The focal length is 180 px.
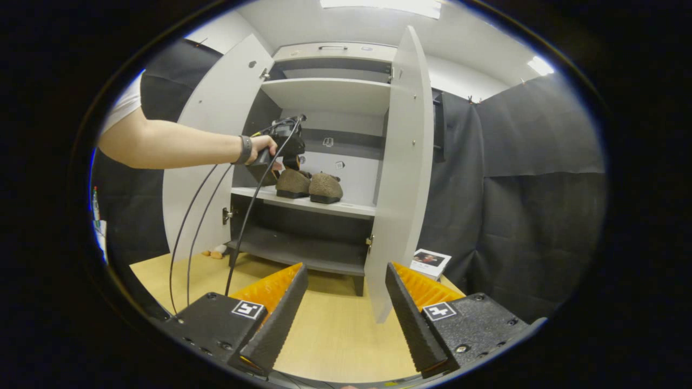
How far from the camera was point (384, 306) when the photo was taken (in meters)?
0.222

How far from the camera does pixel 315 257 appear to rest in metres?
0.482

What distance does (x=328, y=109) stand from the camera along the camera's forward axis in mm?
676

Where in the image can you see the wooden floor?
(335, 330)

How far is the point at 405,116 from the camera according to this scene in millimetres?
284

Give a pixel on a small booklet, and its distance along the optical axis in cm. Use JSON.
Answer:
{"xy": [430, 262], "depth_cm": 62.2}

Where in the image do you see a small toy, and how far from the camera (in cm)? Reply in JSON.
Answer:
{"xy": [215, 253], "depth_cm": 46.8}

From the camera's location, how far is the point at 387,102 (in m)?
0.541

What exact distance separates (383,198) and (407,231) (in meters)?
0.173

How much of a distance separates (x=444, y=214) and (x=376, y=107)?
2.711 feet

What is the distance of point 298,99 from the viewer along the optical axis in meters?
0.580

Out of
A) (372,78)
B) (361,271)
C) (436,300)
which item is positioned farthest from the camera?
(372,78)

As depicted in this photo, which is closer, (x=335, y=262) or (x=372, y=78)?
(x=335, y=262)

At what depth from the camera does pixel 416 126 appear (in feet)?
0.751

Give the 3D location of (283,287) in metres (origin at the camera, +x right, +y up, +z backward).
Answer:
(-0.044, -0.071, -0.101)

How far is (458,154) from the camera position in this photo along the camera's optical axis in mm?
927

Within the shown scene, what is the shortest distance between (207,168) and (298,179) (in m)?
0.268

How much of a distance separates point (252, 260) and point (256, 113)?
624 millimetres

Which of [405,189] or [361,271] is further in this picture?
[361,271]

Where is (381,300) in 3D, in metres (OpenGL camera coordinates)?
(0.059, -0.193, -0.238)
